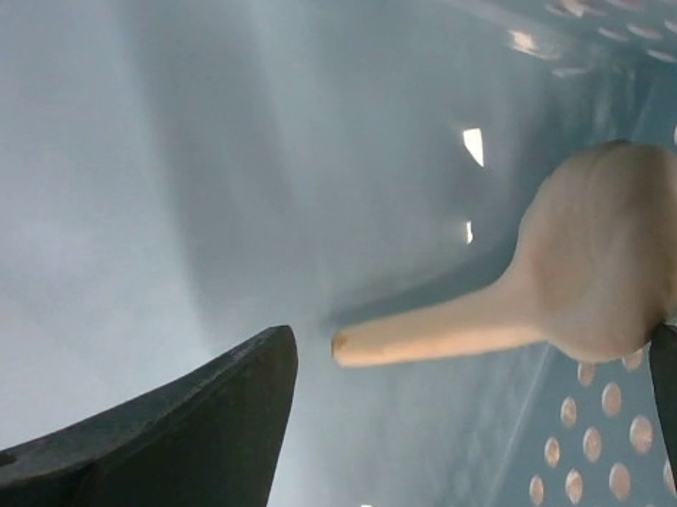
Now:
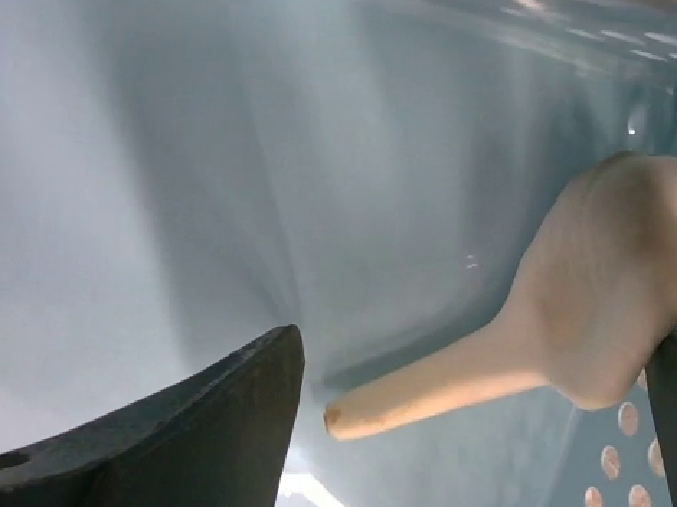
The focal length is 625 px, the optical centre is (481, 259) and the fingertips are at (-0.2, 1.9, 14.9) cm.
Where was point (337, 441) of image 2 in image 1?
[340, 366]
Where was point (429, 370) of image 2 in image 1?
[429, 317]
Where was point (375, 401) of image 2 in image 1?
[377, 335]
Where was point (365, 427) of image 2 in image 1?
[366, 356]
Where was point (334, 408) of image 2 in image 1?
[341, 335]
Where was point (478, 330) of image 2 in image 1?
[480, 290]
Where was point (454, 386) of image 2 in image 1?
[453, 332]
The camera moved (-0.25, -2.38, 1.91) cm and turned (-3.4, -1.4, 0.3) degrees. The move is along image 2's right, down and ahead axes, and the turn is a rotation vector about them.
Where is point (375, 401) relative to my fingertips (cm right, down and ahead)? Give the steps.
Match in image 1: (377, 335)
Lens distortion: small
Without the rotation = (377, 335) rotated by (3.4, 1.4, -0.3) degrees = (393, 298)
Disparity in y = 298 - 401 = -103 px
Pixels from centre = 298 - 259 = 39 px
Depth = (focal length × move down - pixels from centre × move ahead) / disparity = (625 × (-2.38) - 39 × 1.91) / (-103) = (-1487.5 - 74.49) / (-103) = -1561.99 / (-103) = 15.2 cm
Right of the camera = (x - centre x) × depth / focal length = (375 - 481) × 15.2 / 625 = -2.6 cm
Down from the camera = (y - centre y) × depth / focal length = (401 - 259) × 15.2 / 625 = 3.5 cm
From the fingertips = (right, down, depth) - fingertips = (-2.6, 3.5, 15.2) - (-0.2, 1.9, 14.9) = (-2.4, 1.6, 0.3) cm
Between the fingers? maybe
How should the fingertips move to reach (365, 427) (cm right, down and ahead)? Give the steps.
Match in image 1: (366, 356)
Lens distortion: small
Without the rotation = (366, 356) rotated by (3.4, 1.4, -0.3) degrees = (383, 319)
Disparity in y = 319 - 427 = -108 px
Pixels from centre = 319 - 259 = 60 px
Depth = (focal length × move down - pixels from centre × move ahead) / disparity = (625 × (-2.38) - 60 × 1.91) / (-108) = (-1487.5 - 114.6) / (-108) = -1602.1 / (-108) = 14.8 cm
Right of the camera = (x - centre x) × depth / focal length = (365 - 481) × 14.8 / 625 = -2.7 cm
Down from the camera = (y - centre y) × depth / focal length = (427 - 259) × 14.8 / 625 = 4.0 cm
From the fingertips = (right, down, depth) - fingertips = (-2.7, 4.0, 14.8) - (-0.2, 1.9, 14.9) = (-2.5, 2.1, -0.1) cm
Between the fingers? maybe
